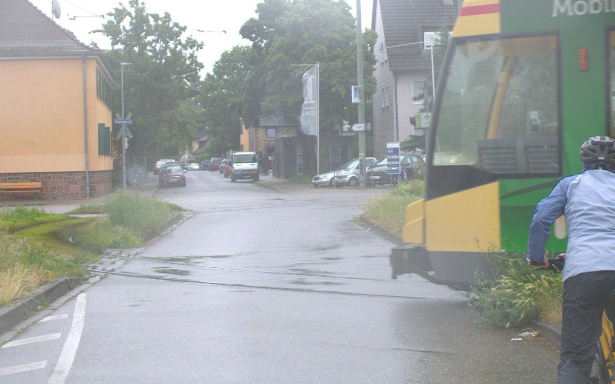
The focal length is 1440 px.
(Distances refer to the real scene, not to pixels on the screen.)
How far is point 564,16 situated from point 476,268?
2375mm

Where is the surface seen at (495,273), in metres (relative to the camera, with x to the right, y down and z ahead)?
(1.68, 0.73, 12.85)

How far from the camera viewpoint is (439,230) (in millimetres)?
13225

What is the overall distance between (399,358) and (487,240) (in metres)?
2.60

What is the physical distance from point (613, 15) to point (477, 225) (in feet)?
7.30

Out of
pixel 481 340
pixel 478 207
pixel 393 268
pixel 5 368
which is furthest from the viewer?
pixel 393 268

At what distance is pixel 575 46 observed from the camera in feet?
40.6

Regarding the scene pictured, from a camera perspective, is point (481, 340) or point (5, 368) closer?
point (5, 368)

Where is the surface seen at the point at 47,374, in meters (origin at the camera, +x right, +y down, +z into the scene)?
(-1.61, 1.12, 8.95)

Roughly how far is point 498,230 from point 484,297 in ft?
2.67

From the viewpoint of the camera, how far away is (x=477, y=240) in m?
12.9

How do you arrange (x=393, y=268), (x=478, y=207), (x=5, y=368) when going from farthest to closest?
(x=393, y=268), (x=478, y=207), (x=5, y=368)

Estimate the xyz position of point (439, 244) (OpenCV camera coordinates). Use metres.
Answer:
(1.21, 0.49, 13.26)

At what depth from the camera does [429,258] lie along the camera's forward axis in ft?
43.6

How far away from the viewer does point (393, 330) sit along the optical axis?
1217 cm

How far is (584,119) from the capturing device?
12.3m

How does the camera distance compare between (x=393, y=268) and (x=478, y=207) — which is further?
(x=393, y=268)

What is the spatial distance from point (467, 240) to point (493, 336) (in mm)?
1341

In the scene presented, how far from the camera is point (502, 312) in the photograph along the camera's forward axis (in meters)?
12.0

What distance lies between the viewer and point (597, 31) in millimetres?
12219

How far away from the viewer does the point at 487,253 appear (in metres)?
12.9

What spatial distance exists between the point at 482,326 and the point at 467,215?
1.29 metres
